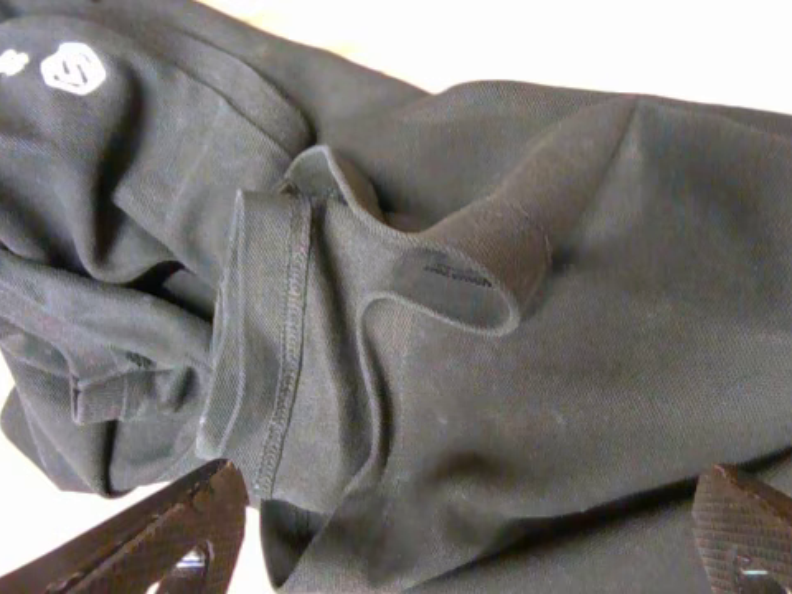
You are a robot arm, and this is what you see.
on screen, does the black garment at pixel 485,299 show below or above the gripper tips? above
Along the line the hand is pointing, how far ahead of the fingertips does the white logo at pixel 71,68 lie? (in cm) 12.2
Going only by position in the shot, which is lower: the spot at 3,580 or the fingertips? the spot at 3,580
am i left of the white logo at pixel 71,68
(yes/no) no
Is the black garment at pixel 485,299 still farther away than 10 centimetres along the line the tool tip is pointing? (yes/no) no
